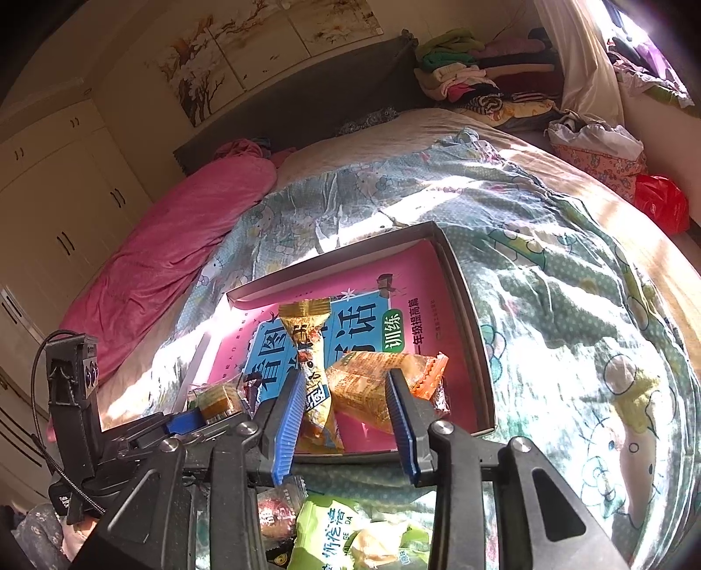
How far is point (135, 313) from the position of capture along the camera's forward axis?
0.52 m

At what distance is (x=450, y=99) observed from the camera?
43.01 inches

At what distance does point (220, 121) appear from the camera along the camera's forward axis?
1650 millimetres

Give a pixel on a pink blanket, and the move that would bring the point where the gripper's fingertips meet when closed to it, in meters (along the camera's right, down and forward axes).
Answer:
(175, 246), offset (-0.479, -0.206, 0.498)

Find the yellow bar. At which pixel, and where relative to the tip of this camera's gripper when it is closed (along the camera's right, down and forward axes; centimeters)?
(313,364), offset (-2.2, 0.0, 3.6)

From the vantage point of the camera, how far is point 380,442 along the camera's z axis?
0.545ft

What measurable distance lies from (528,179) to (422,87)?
5.348 feet

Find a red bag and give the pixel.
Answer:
(662, 204)

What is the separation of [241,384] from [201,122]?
2.54 m

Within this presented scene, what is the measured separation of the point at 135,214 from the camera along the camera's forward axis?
194.2cm

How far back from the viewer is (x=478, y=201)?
340 mm

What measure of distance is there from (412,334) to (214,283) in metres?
0.44

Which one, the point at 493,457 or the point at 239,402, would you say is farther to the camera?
the point at 239,402

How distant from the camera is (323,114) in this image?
156.3 centimetres

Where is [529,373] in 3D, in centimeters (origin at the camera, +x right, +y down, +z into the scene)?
(13.0, 4.8, 15.6)

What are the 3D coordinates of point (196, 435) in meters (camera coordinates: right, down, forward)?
(-0.103, 0.088, 0.148)

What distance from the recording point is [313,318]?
172mm

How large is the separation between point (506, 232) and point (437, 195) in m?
0.19

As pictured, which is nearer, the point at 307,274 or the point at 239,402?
the point at 239,402

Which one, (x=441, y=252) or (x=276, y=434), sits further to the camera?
(x=441, y=252)
